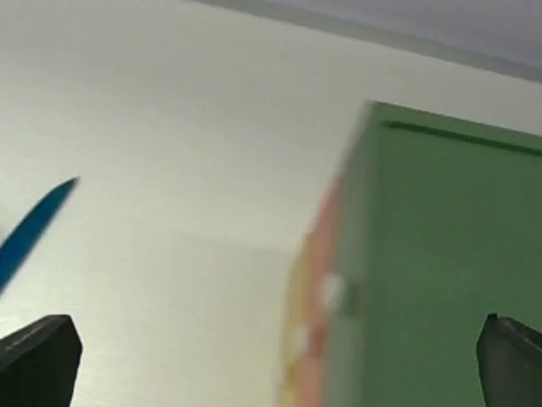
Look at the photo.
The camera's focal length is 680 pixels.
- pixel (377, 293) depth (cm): 28.7
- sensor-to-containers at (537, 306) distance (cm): 29.5
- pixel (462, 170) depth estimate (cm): 32.4
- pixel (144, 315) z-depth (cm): 48.6
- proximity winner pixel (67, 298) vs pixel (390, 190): pixel (390, 190)
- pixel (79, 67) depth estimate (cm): 57.7
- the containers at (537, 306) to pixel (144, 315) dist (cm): 28.6
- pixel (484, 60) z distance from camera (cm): 67.7
